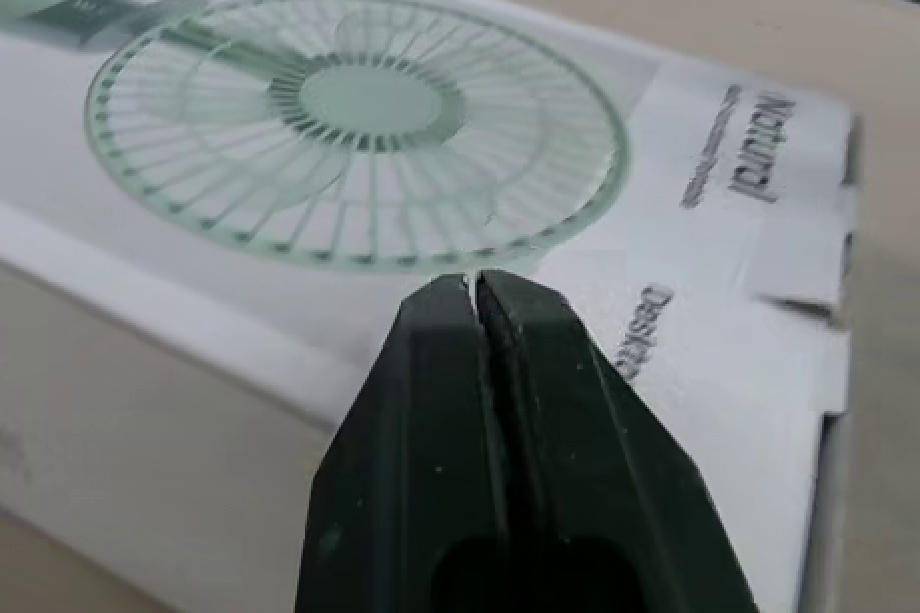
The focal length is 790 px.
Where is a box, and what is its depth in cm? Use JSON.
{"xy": [137, 159], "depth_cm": 14.3}
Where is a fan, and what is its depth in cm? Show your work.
Position in the image: (345, 131)
Opposite edges: (86, 113), (626, 151)
Apparent size = sqrt((626 - 86)^2 + (151 - 113)^2) = 541 px
Physical size: about 11.0 cm
Depth = focal length * physical size / apparent size = 790 * 11.0 / 541 = 16.1 cm
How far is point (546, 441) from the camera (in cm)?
6.5
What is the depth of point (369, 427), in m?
0.068
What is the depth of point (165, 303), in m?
0.116
